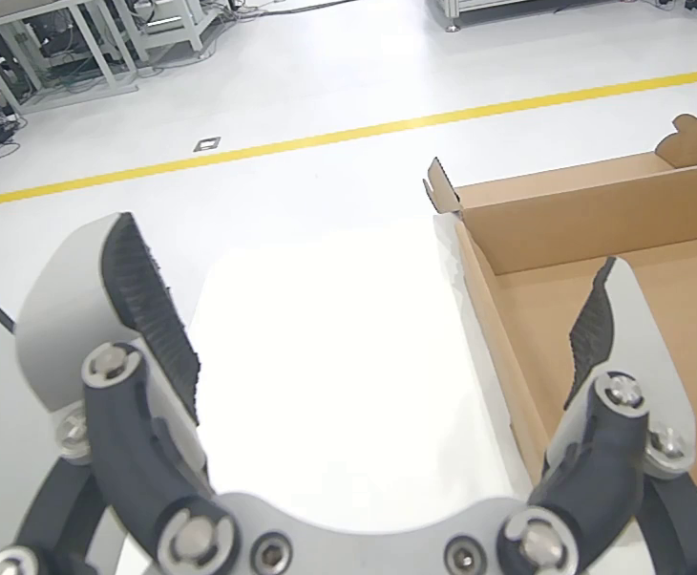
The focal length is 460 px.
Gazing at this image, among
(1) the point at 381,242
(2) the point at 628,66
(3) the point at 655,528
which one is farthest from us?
(2) the point at 628,66

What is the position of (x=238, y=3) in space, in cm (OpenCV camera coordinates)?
(-105.1, -267.1, 405.3)

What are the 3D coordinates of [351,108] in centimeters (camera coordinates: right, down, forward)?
(1.6, -90.0, 222.7)

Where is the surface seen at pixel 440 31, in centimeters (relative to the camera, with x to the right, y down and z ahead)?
(57.7, -159.7, 268.2)

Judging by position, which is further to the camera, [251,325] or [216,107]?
[216,107]

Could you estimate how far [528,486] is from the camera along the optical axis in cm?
28.8

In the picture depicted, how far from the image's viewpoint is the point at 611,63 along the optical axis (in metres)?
2.034

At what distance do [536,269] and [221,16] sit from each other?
13.760 feet

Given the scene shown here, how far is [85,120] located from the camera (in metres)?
2.813

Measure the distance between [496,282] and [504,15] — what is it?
2.955m

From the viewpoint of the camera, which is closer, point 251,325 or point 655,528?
point 655,528

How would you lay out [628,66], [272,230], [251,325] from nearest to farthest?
[251,325]
[272,230]
[628,66]

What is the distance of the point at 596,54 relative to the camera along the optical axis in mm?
2111

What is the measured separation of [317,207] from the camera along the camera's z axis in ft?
5.699

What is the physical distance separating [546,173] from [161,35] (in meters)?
3.513

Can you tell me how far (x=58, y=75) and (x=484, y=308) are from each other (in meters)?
4.333

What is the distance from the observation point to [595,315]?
4.14 inches

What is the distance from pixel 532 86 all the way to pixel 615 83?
1.184ft

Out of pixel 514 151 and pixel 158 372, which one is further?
pixel 514 151

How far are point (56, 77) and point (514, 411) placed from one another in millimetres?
4364

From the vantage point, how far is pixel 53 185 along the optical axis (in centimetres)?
229.6

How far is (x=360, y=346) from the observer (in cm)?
38.0

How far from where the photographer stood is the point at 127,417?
7.5cm
